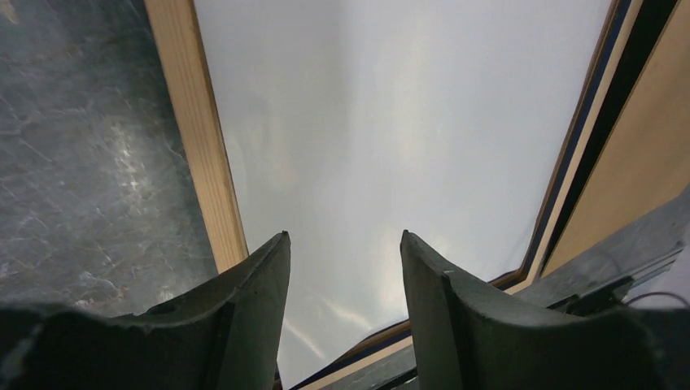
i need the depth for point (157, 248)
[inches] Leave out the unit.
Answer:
8.0
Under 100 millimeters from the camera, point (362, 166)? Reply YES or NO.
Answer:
NO
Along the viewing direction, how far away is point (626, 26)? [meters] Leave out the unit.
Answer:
0.270
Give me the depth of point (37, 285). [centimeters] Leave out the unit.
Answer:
18.2
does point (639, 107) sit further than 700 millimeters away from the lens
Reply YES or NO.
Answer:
NO
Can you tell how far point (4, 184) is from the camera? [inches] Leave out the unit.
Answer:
6.1
